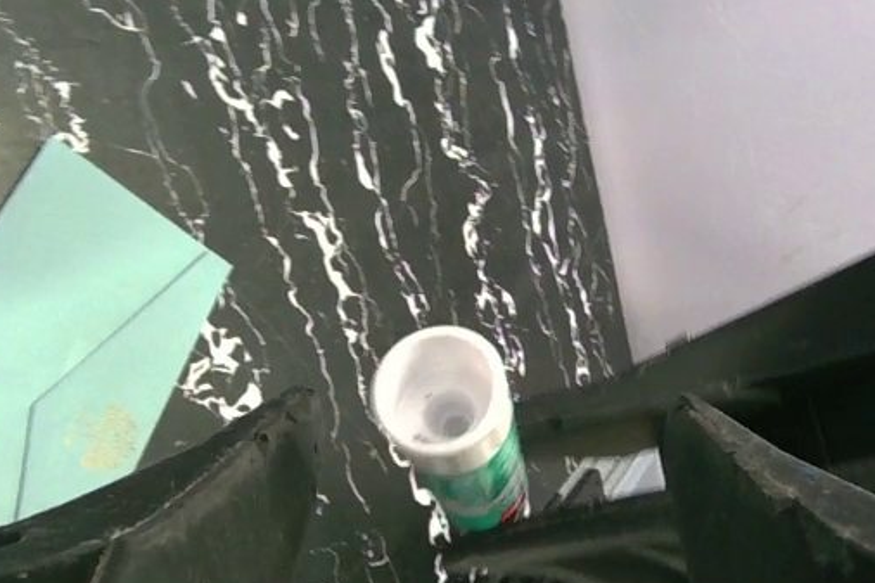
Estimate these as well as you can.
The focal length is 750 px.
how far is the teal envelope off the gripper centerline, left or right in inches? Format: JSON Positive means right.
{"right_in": -8.2}
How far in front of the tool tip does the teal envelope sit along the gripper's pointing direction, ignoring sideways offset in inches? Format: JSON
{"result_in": 3.2}
